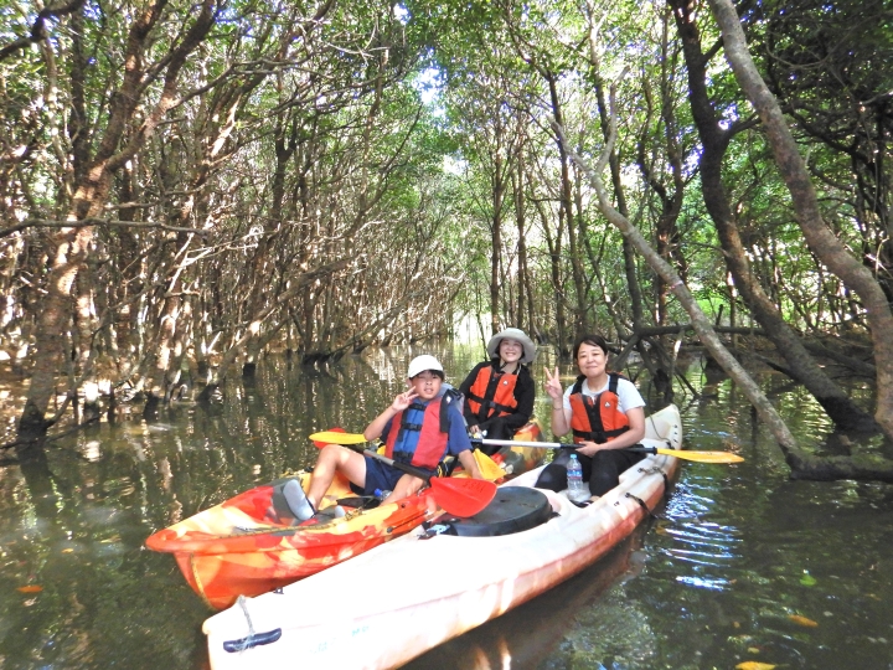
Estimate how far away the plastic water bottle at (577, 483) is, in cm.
404.3
